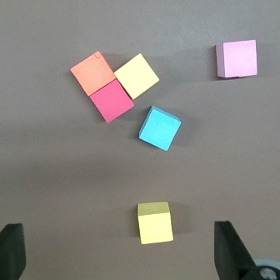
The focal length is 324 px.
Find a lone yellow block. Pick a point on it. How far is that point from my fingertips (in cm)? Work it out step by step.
Where the fingertips would meet: at (119, 227), depth ~ 16.4 cm
Lone yellow block: at (155, 222), depth ~ 63.0 cm
Forward = object depth - fingertip depth = 63.0 - 16.4 = 46.6 cm
Right of the fingertips ~ 3.9 cm
Down from the fingertips ~ 16.0 cm
Straight-line distance = sqrt(forward**2 + right**2 + down**2) = sqrt(46.6**2 + 3.9**2 + 16.0**2) = 49.4 cm
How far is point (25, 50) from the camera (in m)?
0.643
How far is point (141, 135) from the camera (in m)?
0.602
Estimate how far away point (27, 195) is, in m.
0.680
